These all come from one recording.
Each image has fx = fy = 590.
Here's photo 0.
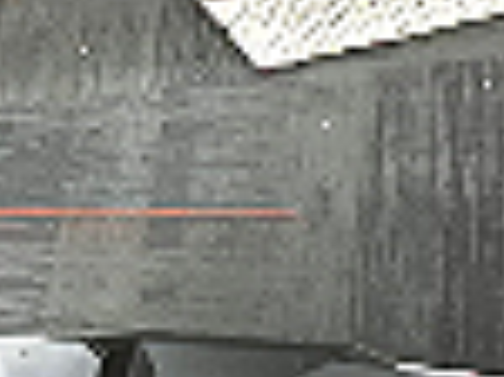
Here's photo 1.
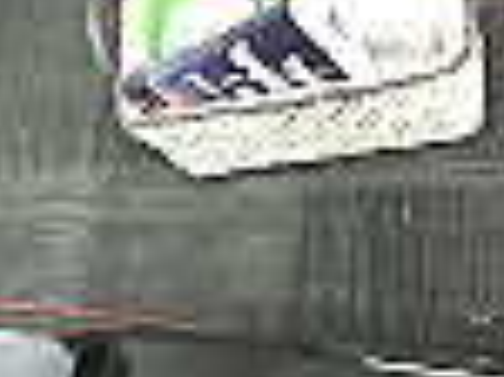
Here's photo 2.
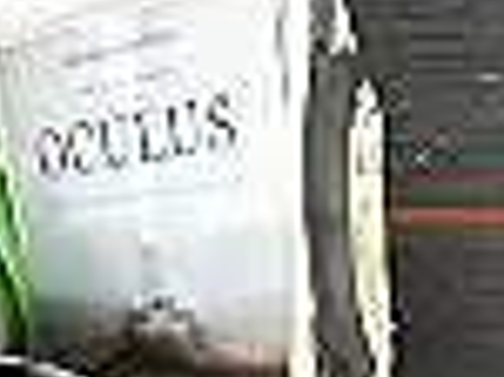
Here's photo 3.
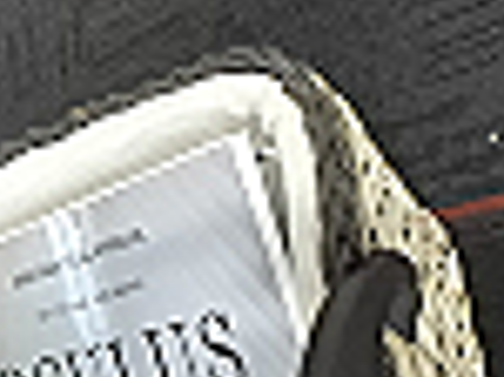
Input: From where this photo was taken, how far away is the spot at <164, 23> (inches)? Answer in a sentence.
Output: The estimated depth of the spot at <164, 23> from the camera is 20.4 inches.
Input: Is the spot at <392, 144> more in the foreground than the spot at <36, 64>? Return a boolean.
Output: True
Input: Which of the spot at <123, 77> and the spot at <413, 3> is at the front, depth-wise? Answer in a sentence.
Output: Weighing the spot at <123, 77> against the spot at <413, 3> for camera distance, the nearer is the spot at <413, 3>.
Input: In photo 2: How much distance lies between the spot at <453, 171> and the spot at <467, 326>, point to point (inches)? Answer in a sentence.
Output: A string stretched from the spot at <453, 171> to the spot at <467, 326> would measure 3.9 inches.
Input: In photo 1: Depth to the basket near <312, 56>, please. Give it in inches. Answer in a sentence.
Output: The camera sees the basket near <312, 56> at a depth of 23.4 inches.
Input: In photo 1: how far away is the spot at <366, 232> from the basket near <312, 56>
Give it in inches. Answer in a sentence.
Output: The basket near <312, 56> and the spot at <366, 232> sit about 9.5 inches from each other.
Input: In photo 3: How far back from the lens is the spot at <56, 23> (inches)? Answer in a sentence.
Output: The range from the camera to the spot at <56, 23> is 23.1 inches.
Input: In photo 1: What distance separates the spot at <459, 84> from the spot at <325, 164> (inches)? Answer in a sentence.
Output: The distance from the spot at <459, 84> to the spot at <325, 164> is 8.5 inches.
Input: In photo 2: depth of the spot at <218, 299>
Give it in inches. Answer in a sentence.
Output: The picture puts the spot at <218, 299> at a depth of 11.9 inches.
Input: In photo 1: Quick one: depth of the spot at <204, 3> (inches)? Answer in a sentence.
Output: Measured from the camera, the spot at <204, 3> is 28.1 inches away.
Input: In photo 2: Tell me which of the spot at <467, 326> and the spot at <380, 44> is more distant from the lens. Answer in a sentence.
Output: Given the spot at <467, 326> and the spot at <380, 44>, the farther one from the lens is the spot at <380, 44>.
